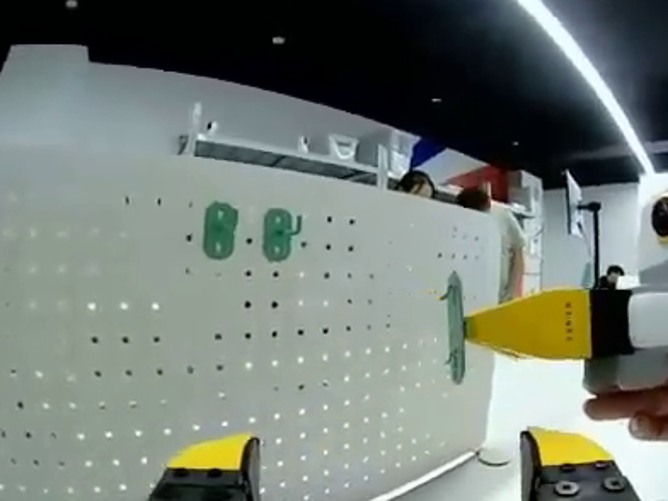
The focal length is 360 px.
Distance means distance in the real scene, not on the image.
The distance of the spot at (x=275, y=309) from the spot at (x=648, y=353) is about 0.27 m.
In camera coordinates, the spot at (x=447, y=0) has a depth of 1.91 m.
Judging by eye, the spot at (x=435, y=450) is 0.42 m from the camera.
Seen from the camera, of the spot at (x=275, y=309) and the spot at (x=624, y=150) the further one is the spot at (x=624, y=150).
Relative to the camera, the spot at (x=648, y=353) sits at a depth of 0.09 m.
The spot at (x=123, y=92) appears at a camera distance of 2.27 m.
